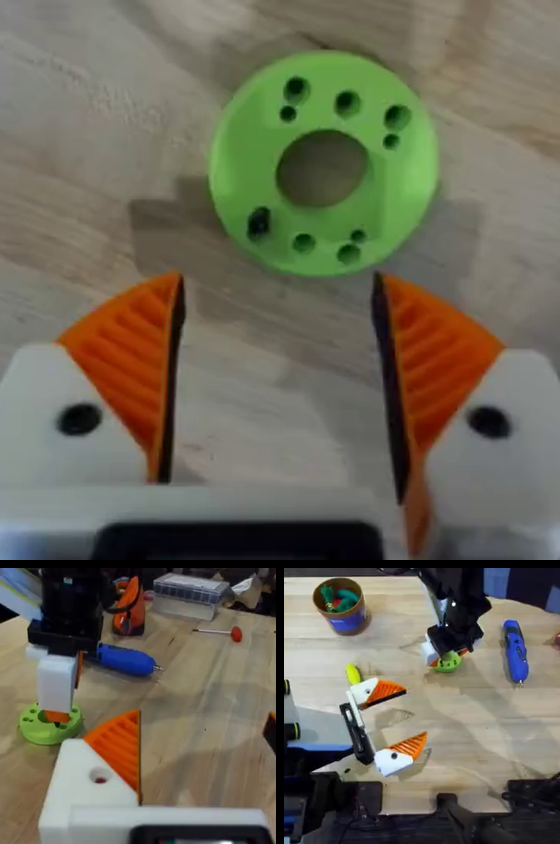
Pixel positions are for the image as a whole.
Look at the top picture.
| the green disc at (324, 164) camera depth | 9.2 in |
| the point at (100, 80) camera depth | 8.4 in |
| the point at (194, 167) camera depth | 9.2 in |
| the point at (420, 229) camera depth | 9.9 in |
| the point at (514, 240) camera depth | 10.1 in |
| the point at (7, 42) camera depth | 8.1 in |
